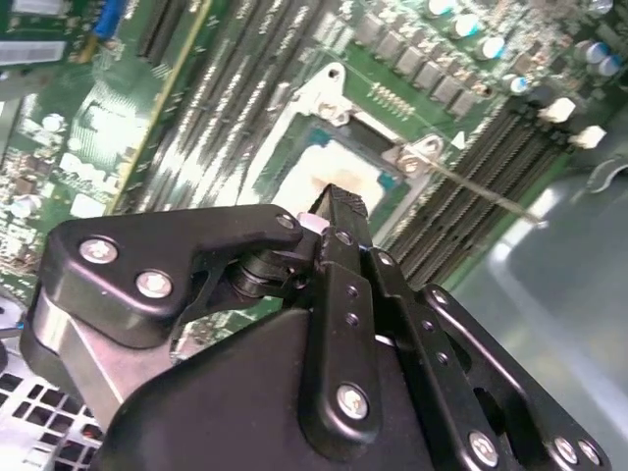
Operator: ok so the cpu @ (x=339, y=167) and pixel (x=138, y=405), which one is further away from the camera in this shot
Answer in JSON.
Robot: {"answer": "cpu @ (x=339, y=167)"}
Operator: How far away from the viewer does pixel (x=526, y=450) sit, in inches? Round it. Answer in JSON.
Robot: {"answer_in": 3}
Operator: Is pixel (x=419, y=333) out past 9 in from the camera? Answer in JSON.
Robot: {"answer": false}
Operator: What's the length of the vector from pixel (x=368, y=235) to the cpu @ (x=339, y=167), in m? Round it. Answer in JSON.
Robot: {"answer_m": 0.04}
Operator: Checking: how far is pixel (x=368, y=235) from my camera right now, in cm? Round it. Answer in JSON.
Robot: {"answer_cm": 15}
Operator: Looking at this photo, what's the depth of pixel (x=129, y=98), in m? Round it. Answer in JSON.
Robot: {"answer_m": 0.17}
